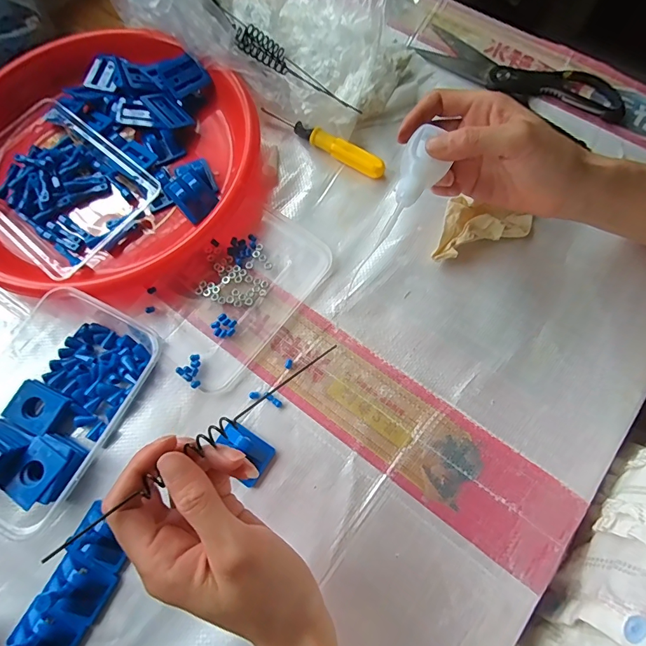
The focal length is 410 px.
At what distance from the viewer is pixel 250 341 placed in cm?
35.4

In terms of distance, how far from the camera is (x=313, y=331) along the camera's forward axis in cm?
35.5

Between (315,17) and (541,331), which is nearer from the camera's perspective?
(541,331)

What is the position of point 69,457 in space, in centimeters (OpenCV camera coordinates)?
(-19.3, 10.2, 31.1)

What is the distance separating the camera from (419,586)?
284mm

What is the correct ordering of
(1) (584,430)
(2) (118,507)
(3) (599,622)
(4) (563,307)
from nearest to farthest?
(2) (118,507) → (3) (599,622) → (1) (584,430) → (4) (563,307)

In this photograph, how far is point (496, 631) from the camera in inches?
10.82

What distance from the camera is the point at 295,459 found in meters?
0.32

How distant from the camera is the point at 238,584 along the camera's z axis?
7.71 inches

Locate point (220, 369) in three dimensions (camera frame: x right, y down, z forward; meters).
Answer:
(-0.087, 0.040, 0.347)

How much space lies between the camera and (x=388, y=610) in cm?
28.1

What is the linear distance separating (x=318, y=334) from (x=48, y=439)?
0.23 metres

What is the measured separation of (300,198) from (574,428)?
310 millimetres

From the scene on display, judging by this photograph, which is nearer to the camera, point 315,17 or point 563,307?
point 563,307

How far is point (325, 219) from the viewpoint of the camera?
390 mm

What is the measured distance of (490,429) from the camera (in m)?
0.32

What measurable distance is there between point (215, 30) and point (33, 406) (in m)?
0.37

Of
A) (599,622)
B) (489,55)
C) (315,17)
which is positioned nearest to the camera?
(599,622)

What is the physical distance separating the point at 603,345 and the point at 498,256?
0.369ft

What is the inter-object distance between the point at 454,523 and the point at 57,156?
0.49 metres

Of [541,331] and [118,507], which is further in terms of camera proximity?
[541,331]

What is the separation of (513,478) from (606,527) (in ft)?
0.21

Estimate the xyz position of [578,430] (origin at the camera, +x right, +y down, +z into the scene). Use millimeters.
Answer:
(198, 84, 317)
